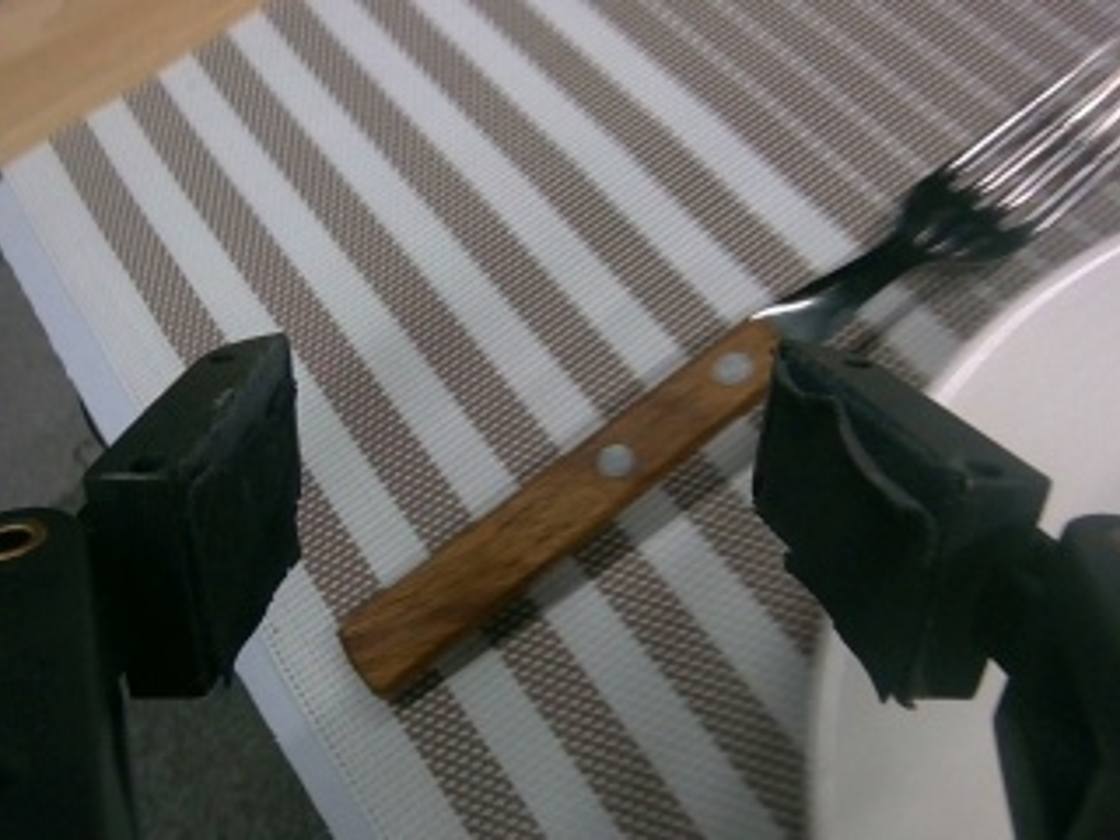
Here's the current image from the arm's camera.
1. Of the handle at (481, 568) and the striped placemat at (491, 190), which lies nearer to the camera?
handle
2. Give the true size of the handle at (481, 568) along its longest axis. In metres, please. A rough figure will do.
0.11
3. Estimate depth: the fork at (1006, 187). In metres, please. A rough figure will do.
0.17
